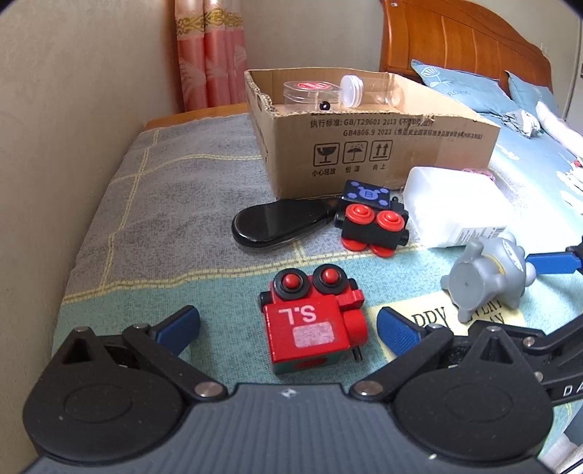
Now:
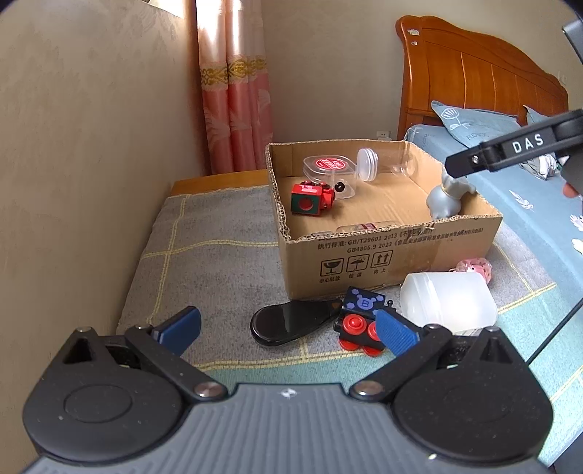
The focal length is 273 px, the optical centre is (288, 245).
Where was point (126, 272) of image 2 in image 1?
[92, 198]
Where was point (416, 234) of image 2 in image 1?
[416, 125]
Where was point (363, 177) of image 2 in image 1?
[347, 104]
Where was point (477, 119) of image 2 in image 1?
[457, 78]
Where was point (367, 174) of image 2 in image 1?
[351, 100]
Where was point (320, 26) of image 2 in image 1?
out of view
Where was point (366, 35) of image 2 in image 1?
out of view
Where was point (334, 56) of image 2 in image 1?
[312, 15]
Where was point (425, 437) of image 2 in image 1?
on the gripper
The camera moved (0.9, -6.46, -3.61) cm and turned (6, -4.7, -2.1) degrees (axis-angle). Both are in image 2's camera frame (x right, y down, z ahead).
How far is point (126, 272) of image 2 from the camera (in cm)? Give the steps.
Match in image 1: (92, 198)
Lens distortion: too large to triangulate
Estimated depth ~ 28.5 cm
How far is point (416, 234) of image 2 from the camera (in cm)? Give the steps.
Match in image 1: (416, 125)
Lens distortion: too large to triangulate
Estimated depth ~ 22.6 cm
